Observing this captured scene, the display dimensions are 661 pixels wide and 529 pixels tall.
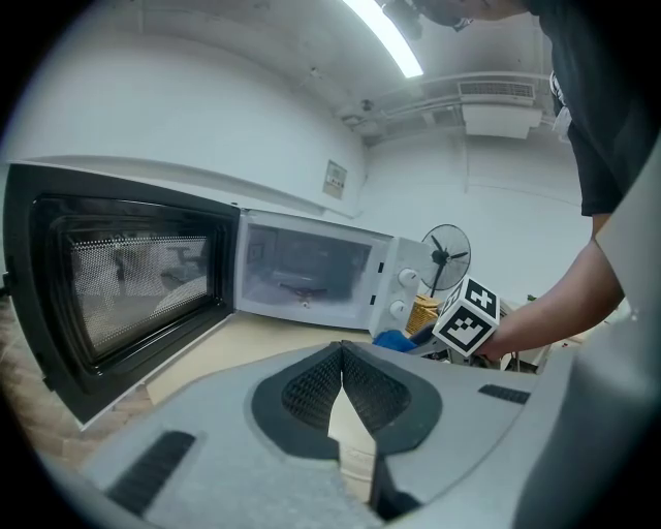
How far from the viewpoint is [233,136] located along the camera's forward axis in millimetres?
1238

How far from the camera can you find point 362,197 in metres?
2.849

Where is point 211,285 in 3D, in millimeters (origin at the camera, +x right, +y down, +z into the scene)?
(-249, 38, 265)

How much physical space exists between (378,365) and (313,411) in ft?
0.148

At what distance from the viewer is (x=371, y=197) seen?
2.711 m

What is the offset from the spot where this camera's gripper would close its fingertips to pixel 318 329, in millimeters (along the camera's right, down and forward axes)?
(-50, 105, 269)

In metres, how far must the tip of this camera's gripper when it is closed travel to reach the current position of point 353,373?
0.027

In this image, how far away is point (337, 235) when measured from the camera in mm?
327

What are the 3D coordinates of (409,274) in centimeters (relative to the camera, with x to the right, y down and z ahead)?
(15.6, 1.6, 31.0)

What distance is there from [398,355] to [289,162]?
231.0cm

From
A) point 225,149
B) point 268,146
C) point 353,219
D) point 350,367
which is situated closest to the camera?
point 350,367

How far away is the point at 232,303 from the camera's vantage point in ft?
1.064

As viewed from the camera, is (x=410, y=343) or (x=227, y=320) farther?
(x=227, y=320)

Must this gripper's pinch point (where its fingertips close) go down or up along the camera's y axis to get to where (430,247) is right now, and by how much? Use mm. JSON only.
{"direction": "up", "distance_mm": 97}

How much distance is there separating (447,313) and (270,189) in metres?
2.146

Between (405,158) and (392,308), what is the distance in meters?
2.928

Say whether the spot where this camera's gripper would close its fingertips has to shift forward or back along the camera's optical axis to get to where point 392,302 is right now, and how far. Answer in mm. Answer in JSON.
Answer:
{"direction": "forward", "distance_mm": 227}

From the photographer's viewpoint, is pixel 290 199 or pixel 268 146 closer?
pixel 268 146

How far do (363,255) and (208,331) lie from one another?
0.388 metres

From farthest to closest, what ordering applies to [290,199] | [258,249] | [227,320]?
[290,199] → [258,249] → [227,320]

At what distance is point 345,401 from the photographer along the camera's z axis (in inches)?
7.56

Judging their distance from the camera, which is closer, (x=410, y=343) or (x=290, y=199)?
(x=410, y=343)

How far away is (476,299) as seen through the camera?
165 mm

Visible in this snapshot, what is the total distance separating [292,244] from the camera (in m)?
0.593

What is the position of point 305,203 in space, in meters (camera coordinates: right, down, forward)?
(-0.445, -0.949, 2.205)

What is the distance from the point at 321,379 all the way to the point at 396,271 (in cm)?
28.7

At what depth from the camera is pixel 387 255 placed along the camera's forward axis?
1.120ft
